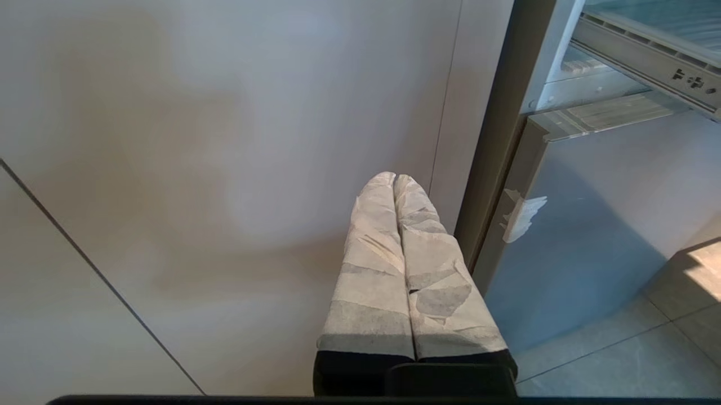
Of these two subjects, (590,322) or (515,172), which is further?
(590,322)

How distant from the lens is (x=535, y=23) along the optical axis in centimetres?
40.9

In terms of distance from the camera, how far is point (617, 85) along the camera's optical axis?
0.505m

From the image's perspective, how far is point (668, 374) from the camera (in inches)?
39.45

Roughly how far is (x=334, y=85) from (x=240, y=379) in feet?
2.151

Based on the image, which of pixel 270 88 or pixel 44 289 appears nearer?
pixel 270 88

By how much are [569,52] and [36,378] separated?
0.857 metres

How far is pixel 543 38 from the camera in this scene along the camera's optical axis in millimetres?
409

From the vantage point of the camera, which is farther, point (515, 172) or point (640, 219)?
point (640, 219)

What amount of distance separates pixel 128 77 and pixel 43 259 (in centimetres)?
24.1

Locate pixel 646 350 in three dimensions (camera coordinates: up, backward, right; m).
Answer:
(-0.421, -1.048, 0.834)

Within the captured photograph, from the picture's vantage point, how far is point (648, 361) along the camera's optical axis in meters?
1.026

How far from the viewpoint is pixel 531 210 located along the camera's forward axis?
0.524 metres

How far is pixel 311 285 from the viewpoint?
0.606m

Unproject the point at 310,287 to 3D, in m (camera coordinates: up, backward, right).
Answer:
(-0.136, -0.610, -0.081)

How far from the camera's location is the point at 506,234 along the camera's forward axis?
0.560m

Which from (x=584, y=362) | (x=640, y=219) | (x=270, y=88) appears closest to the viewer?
(x=270, y=88)

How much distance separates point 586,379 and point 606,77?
86.8 cm

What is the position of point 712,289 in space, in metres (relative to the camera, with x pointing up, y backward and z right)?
(-0.276, -1.185, 1.158)

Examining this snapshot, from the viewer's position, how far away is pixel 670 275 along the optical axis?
3.994 feet

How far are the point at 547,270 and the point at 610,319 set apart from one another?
633 mm

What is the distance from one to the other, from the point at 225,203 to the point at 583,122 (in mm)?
454

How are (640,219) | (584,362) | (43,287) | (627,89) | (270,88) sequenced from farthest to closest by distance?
(584,362), (640,219), (627,89), (43,287), (270,88)
